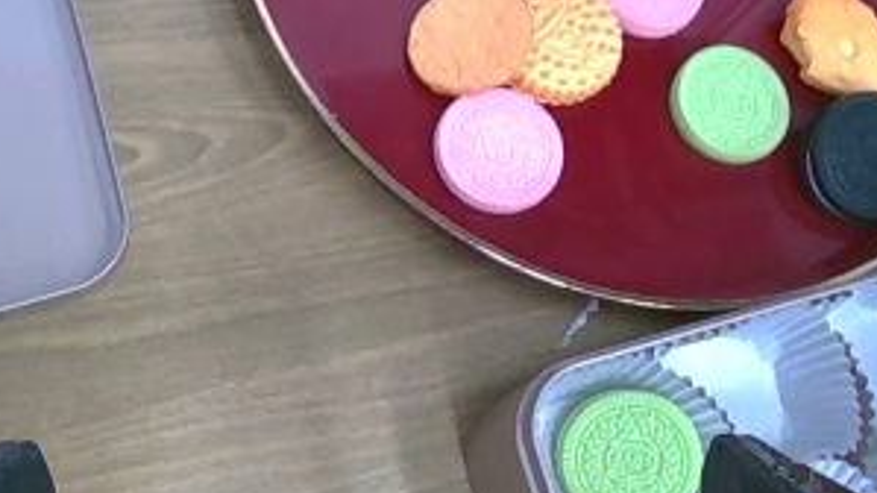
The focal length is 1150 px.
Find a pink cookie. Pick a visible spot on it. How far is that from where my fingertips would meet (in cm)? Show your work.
Where the fingertips would meet: pixel (370, 468), depth ≈ 14.9 cm
Pink cookie: pixel (497, 139), depth ≈ 38.5 cm
Ahead = object depth - fingertip depth = 38.5 - 14.9 = 23.6 cm
Right of the fingertips ≈ 3.9 cm
Down from the fingertips ≈ -8.2 cm
Total distance = √(ahead² + right² + down²) = √(23.6² + 3.9² + (-8.2)²) = 25.3 cm
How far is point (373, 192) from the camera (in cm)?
38.1
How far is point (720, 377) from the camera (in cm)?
36.3
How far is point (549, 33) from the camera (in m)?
0.392
